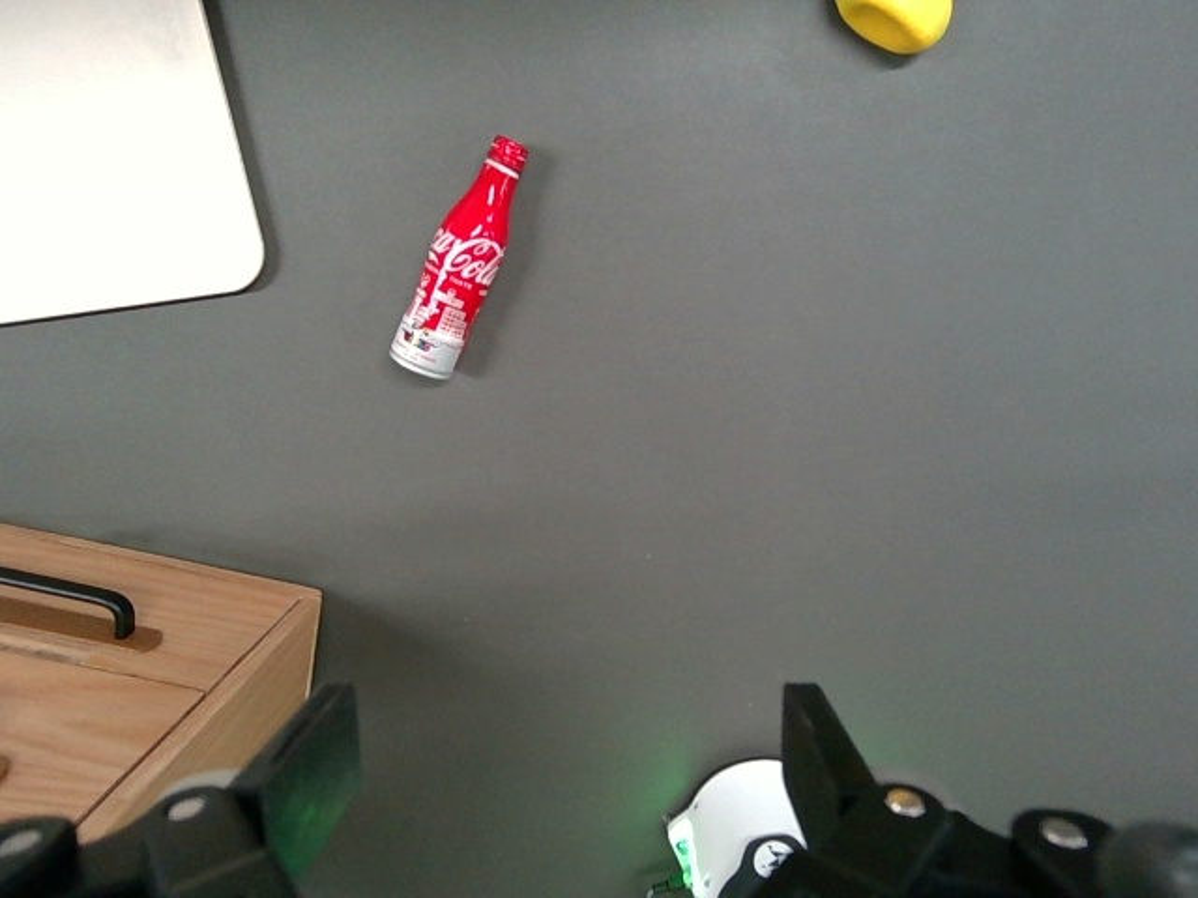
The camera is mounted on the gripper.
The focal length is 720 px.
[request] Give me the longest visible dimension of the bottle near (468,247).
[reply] 0.187 m
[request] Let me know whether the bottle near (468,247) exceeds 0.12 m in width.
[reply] no
